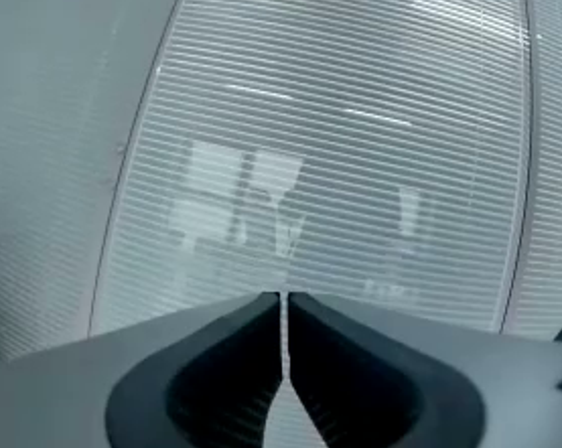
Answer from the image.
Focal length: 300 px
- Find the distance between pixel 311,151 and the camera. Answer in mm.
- 750 mm
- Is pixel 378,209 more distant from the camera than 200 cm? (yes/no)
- no
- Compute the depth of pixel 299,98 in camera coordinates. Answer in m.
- 0.738 m
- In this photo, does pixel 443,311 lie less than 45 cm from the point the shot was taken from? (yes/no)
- no
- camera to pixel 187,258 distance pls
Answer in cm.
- 77.7 cm
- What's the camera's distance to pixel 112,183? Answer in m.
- 0.755 m
